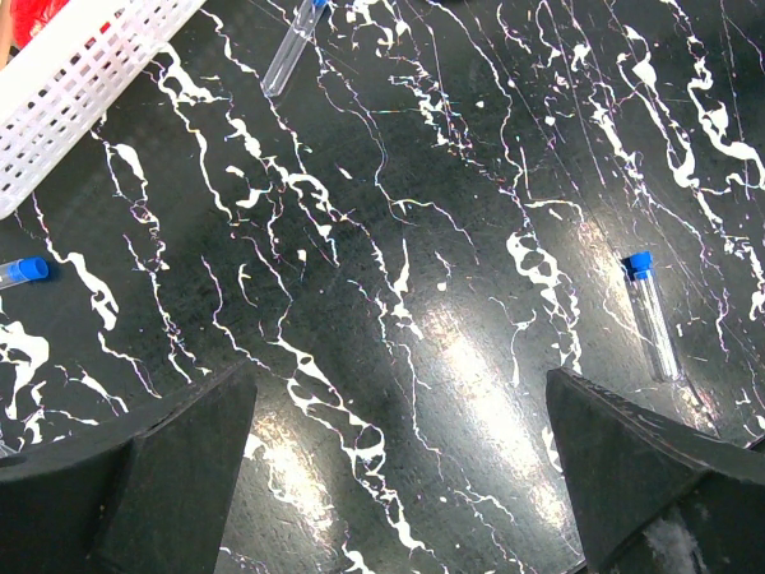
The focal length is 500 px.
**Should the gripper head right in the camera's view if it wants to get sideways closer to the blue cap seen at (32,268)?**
no

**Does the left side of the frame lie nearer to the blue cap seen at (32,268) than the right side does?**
yes

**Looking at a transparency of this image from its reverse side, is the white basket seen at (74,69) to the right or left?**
right

